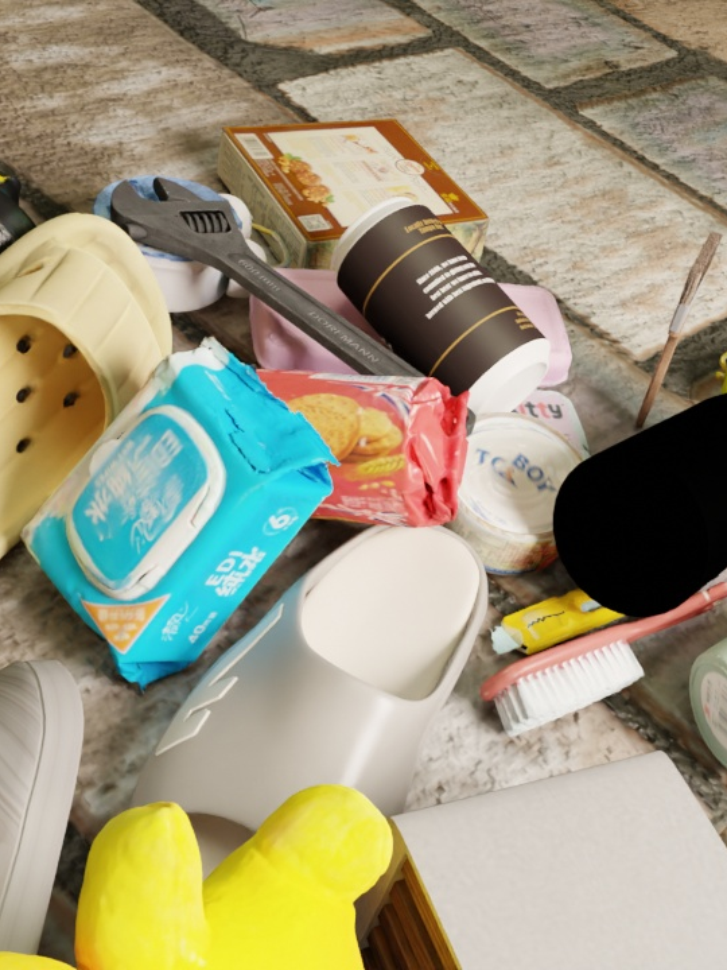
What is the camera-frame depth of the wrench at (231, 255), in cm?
70.1
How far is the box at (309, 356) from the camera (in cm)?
75.2
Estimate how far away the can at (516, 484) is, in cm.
68.1
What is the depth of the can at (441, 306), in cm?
71.2
